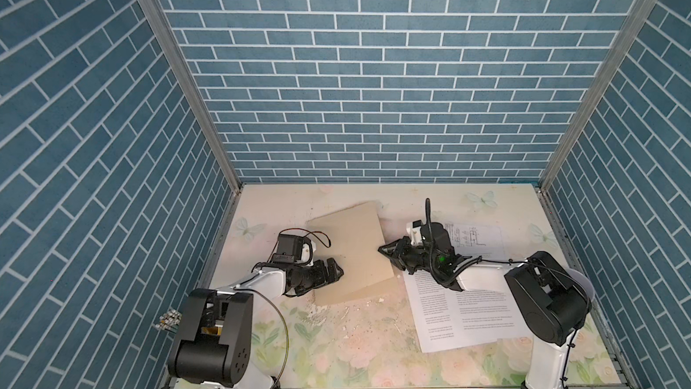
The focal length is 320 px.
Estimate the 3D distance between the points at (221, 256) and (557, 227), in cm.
117.3
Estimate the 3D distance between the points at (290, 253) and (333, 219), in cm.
37.2
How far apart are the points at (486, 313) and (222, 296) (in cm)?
70.3
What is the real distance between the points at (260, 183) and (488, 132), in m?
0.880
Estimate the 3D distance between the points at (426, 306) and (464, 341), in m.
0.135
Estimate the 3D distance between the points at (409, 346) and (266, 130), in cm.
81.8
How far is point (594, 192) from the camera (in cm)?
100.0
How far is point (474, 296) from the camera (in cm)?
94.9
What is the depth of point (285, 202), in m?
1.199
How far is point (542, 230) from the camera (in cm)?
111.3
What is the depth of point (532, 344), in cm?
59.5
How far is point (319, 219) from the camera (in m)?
1.124
